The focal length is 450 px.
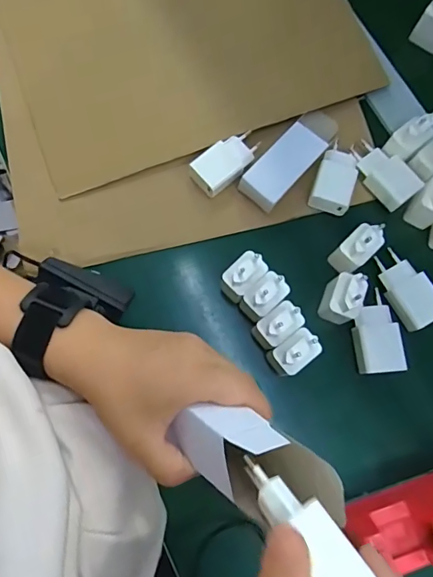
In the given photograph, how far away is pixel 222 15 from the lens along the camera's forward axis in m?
0.565

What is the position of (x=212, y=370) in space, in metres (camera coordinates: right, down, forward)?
(-0.003, 0.048, 0.272)

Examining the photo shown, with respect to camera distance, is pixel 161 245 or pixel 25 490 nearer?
pixel 25 490

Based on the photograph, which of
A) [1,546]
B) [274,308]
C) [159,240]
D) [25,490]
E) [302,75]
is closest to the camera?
[1,546]

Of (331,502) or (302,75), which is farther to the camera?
(302,75)

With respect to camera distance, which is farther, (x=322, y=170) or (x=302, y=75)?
(x=302, y=75)

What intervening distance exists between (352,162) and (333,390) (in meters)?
0.234

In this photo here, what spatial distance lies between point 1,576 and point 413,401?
395mm

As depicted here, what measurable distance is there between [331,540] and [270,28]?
1.908 ft

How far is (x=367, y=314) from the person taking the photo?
1.457 feet

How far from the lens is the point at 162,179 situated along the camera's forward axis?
463 millimetres

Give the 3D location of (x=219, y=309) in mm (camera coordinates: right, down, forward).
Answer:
(3, 20, 459)

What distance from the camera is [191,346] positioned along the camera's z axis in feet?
0.945

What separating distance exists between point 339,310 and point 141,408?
0.226m

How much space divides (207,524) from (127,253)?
25.6 cm

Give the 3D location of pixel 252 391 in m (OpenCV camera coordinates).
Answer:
(0.021, 0.061, 0.278)

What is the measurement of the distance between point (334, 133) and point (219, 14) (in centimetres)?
23.4

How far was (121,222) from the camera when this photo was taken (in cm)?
45.2

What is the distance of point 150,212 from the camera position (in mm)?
449

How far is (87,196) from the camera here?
46.9 centimetres

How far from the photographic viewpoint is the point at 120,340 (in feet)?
0.951

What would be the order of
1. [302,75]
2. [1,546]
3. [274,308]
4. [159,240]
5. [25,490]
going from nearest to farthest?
[1,546] → [25,490] → [274,308] → [159,240] → [302,75]

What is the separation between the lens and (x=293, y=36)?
0.580 meters
